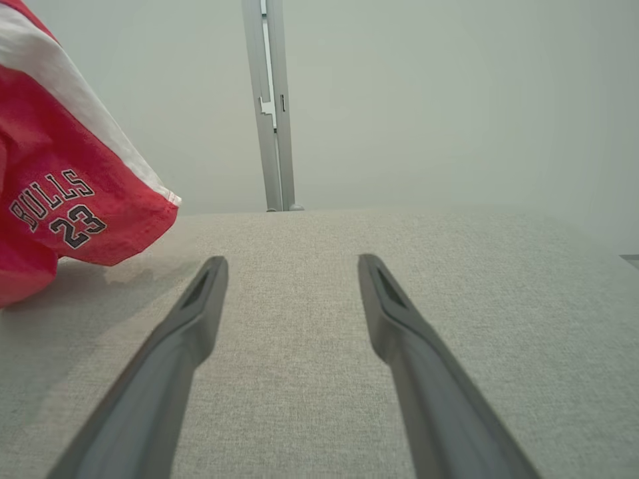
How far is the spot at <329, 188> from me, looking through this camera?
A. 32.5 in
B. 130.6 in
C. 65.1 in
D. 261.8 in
A
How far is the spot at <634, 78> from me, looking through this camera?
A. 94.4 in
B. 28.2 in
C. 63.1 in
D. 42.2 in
B
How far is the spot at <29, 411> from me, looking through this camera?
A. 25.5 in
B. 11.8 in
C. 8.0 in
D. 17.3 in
C
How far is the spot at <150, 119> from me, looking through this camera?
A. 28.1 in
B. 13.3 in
A
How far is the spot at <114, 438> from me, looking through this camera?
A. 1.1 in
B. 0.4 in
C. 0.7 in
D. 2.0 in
D
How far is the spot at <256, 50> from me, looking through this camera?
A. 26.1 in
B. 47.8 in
A
